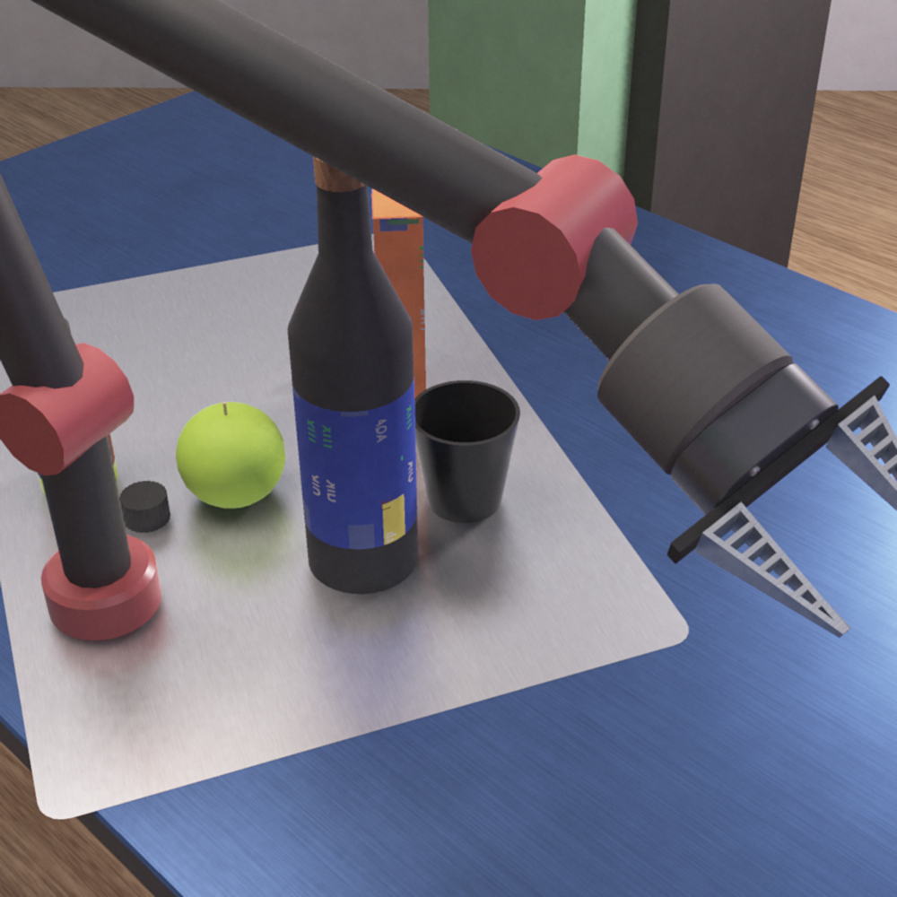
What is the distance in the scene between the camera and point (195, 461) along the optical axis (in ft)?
3.124

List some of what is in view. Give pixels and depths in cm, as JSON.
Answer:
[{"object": "cup", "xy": [467, 466], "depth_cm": 93.7}]

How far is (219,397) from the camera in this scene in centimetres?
110.3

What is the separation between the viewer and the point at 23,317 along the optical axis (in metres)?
0.769

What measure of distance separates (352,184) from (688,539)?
30.6 centimetres

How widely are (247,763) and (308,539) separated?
0.558 ft

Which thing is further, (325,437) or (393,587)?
(393,587)

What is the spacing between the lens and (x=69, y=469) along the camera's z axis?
81.8cm

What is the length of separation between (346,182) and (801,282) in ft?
1.986

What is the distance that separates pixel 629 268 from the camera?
2.007 feet

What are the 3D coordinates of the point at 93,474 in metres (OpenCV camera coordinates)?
(-0.213, 0.016, 0.828)

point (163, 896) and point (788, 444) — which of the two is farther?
point (163, 896)

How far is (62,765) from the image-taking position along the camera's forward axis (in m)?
0.808

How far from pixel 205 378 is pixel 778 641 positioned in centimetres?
50.6

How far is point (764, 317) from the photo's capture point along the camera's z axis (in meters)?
1.193

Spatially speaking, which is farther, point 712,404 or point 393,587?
point 393,587

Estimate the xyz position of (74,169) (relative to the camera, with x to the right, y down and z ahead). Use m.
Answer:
(-0.387, -0.288, 1.429)

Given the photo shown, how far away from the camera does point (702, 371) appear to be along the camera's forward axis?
0.574 meters
